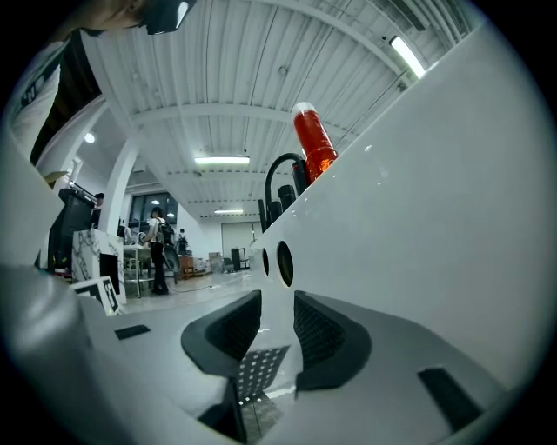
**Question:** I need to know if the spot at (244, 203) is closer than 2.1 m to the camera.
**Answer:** no

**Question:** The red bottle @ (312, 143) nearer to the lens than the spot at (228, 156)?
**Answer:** yes

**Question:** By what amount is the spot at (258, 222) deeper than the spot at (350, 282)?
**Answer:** Estimated 5.65 m.

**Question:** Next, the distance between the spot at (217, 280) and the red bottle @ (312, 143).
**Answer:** Looks like 3.54 m.

